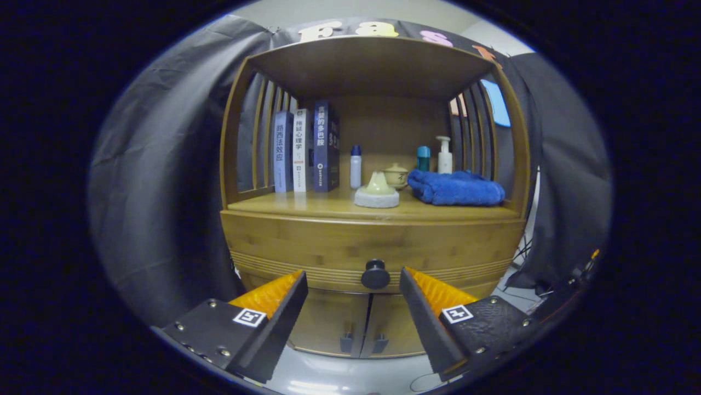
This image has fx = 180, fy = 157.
Work out how far the teal-capped bottle located at (423, 158) is from the camera's viewpoint.
Options: 45.7 centimetres | 30.1 centimetres
Answer:
45.7 centimetres
I want to know how far the small lidded cup located at (396, 176) is from the camera.
Options: 46.0 centimetres | 27.0 centimetres
Answer:
46.0 centimetres
From the camera's point of view, is the white pump bottle located at (444, 156) or the countertop located at (328, 207) farther away?
Options: the countertop | the white pump bottle
Answer:
the white pump bottle
Between the teal-capped bottle located at (423, 158) and pixel (469, 281), what's the distance?
Options: 107.8 centimetres | 37.1 centimetres | 183.7 centimetres | 63.2 centimetres
Answer:
37.1 centimetres
distance camera the folded blue towel located at (455, 188)
Options: 11.1 centimetres | 27.5 centimetres | 17.5 centimetres
Answer:
27.5 centimetres
Is the small white bottle located at (355, 167) more than 74 centimetres from where the picture was taken?
Options: Yes | No
Answer:
No
